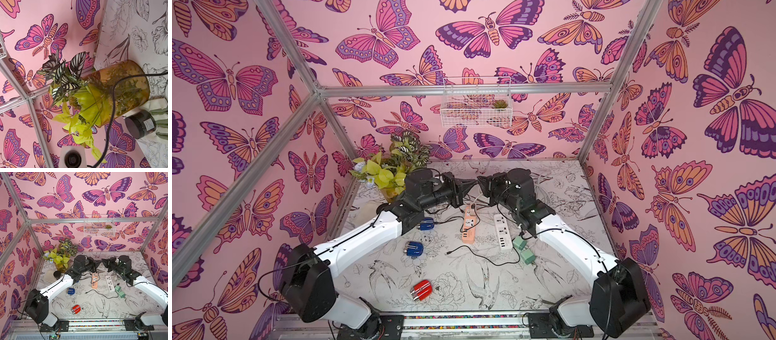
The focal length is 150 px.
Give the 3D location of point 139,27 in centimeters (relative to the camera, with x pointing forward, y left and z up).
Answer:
(42.1, -13.7, 13.5)

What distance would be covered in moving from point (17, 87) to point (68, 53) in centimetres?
27.2

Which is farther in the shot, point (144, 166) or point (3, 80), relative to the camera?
point (144, 166)

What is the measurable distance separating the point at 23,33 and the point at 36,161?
1.795 feet

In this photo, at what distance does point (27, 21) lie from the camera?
1.533ft

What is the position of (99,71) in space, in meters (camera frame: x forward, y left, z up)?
(0.486, -0.044, 0.035)

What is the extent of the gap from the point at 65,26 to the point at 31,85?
348 millimetres

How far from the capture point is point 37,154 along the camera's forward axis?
2.313 feet

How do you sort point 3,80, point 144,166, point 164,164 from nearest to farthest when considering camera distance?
point 164,164 → point 3,80 → point 144,166

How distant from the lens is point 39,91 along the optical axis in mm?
813

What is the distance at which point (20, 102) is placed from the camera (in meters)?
0.780

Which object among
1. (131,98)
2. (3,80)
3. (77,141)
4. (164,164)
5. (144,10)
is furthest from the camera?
(3,80)

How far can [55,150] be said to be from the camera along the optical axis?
0.720 m

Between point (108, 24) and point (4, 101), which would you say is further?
point (4, 101)

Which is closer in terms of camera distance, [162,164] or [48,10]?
[48,10]

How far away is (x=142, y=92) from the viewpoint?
1.546 ft

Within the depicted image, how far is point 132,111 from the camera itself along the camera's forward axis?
22.67 inches

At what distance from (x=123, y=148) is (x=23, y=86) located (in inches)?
22.18

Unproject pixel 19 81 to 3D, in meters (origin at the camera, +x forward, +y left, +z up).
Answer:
(0.678, 0.307, 0.013)

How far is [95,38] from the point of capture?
2.302 ft

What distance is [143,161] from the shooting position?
2.379ft

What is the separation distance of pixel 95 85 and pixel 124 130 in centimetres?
42.5

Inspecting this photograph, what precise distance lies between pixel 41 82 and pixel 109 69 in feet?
1.370
